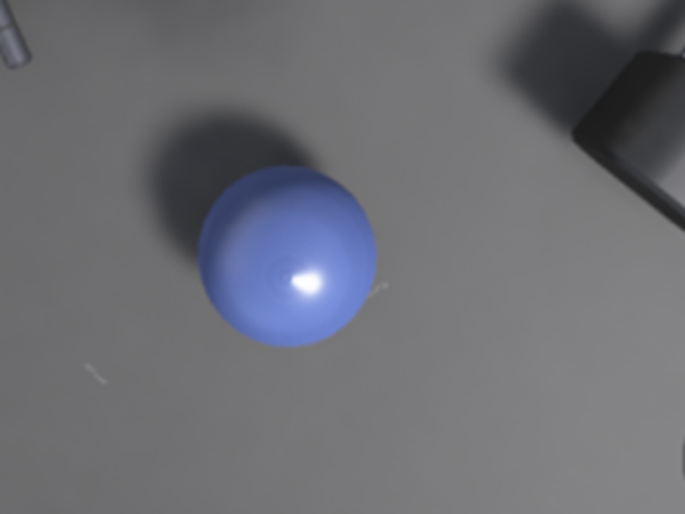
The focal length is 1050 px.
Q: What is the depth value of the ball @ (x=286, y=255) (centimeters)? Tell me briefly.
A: Along the camera's viewing axis, the ball @ (x=286, y=255) is 21.7 cm out.
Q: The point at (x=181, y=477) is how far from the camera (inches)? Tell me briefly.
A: From the lens, the point at (x=181, y=477) is about 10.6 in away.
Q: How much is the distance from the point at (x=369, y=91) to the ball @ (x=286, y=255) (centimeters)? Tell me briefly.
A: The real-world distance between the point at (x=369, y=91) and the ball @ (x=286, y=255) is approximately 5.4 cm.
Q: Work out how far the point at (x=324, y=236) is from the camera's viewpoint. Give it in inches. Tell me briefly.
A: The depth of the point at (x=324, y=236) is 8.6 in.
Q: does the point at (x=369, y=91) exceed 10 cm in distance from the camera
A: yes
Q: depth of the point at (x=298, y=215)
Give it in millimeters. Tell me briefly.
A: Looking through the camera, the point at (x=298, y=215) is about 219 mm away.
